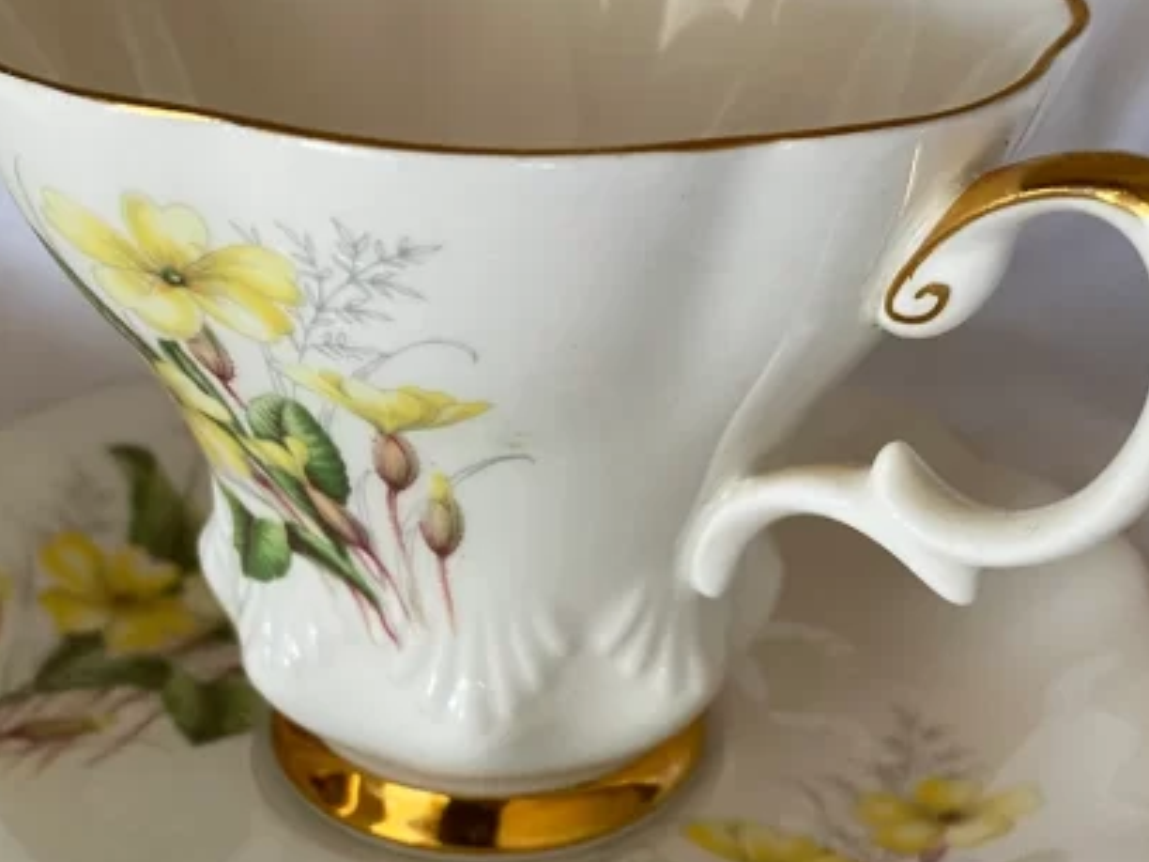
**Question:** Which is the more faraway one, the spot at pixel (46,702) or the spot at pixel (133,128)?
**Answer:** spot at pixel (46,702)

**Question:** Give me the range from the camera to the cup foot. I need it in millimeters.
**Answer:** 245

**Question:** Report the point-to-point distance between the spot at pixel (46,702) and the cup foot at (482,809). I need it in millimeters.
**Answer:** 44

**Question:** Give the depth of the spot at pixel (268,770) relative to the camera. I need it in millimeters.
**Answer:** 253

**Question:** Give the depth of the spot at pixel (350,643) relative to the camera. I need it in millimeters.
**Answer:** 238

